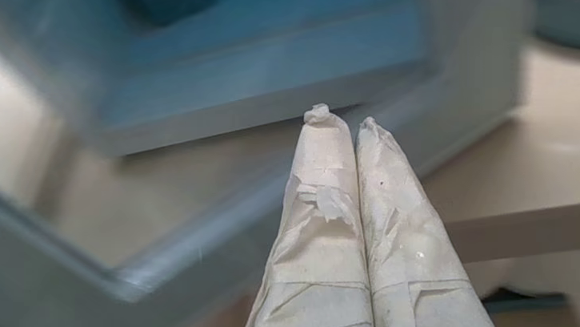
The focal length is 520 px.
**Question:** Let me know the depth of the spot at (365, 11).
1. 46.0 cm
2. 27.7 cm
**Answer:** 1.

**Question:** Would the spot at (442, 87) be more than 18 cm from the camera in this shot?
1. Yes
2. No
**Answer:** 1.

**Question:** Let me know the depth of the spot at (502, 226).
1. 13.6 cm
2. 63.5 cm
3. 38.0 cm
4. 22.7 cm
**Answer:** 3.

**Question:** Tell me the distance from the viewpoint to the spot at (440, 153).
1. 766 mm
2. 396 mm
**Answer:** 2.

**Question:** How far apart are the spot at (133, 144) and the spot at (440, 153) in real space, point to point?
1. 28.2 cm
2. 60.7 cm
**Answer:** 1.

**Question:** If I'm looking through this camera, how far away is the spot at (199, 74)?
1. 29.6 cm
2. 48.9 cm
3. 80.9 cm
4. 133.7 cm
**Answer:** 2.

